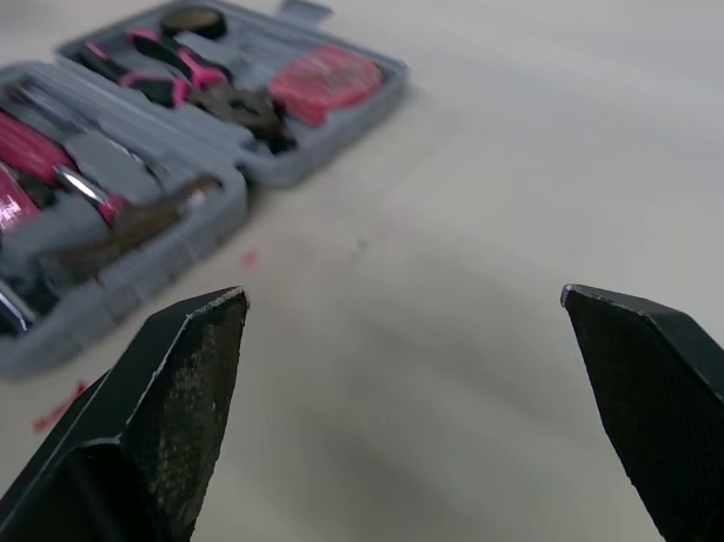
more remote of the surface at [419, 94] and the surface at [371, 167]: The surface at [419, 94]
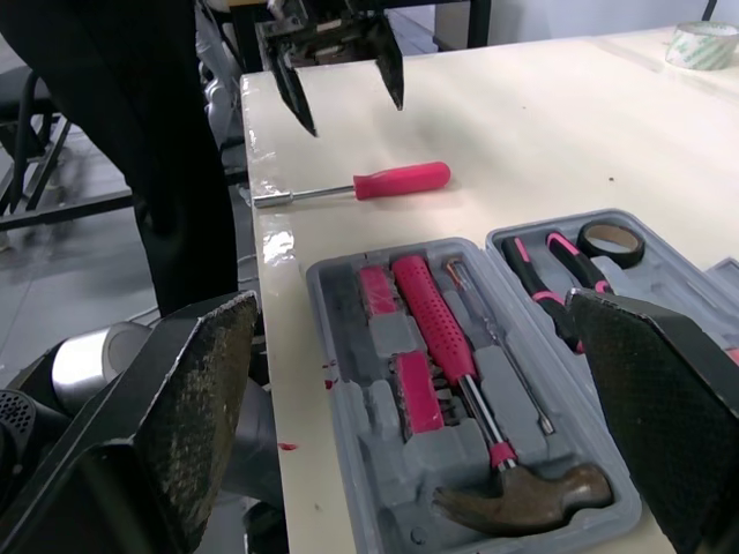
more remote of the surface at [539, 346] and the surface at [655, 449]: The surface at [539, 346]
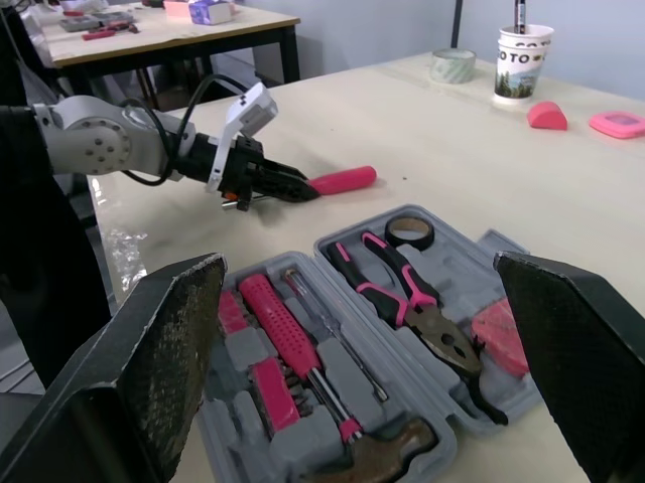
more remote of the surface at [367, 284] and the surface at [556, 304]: The surface at [367, 284]
